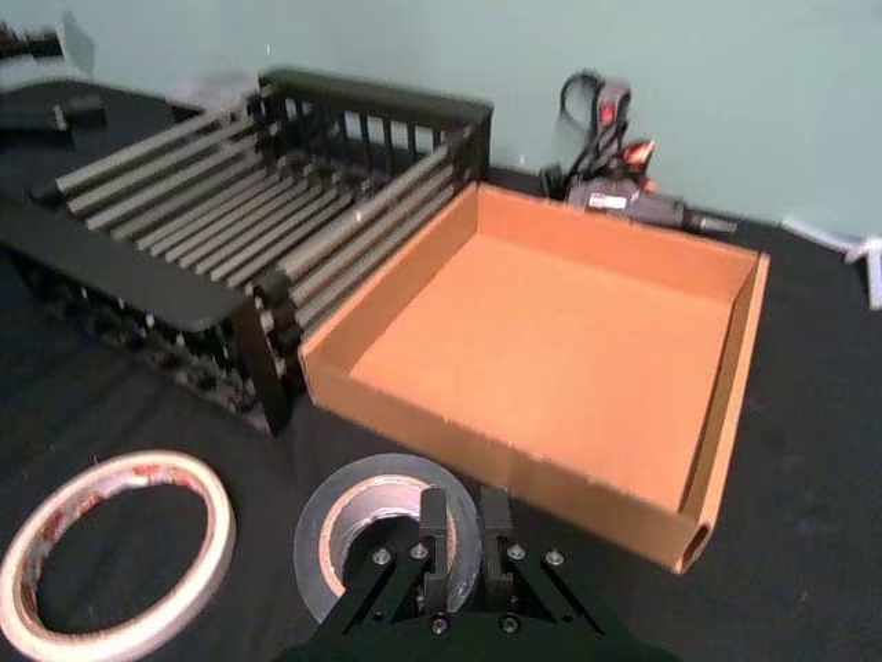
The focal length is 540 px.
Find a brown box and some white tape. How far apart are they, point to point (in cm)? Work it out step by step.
Brown box: pixel (551, 333), depth ≈ 33.8 cm
White tape: pixel (139, 473), depth ≈ 26.5 cm
Difference across the image ≈ 22.8 cm
Depth difference = 33.8 - 26.5 = 7.3 cm
Distance = √(difference across the image² + depth difference²) = √(22.8² + 7.3²) = 23.9 cm
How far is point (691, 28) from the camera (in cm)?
36.9
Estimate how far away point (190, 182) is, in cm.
44.0
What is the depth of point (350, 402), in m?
0.279
